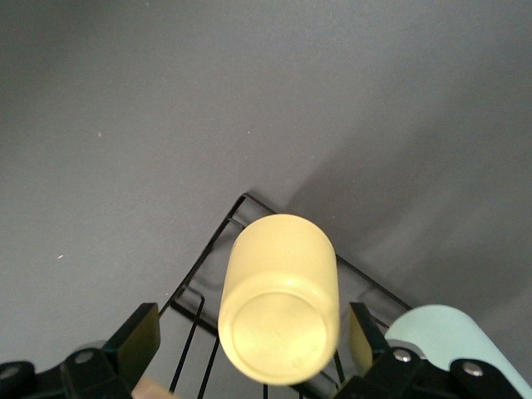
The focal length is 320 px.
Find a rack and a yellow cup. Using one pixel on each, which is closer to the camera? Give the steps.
Rack: pixel (194, 299), depth ≈ 31.1 cm
Yellow cup: pixel (279, 307), depth ≈ 14.6 cm
Depths: 14.6 < 31.1
Closer: yellow cup
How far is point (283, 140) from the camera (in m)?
0.283
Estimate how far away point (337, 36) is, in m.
0.267
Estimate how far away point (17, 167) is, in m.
0.300
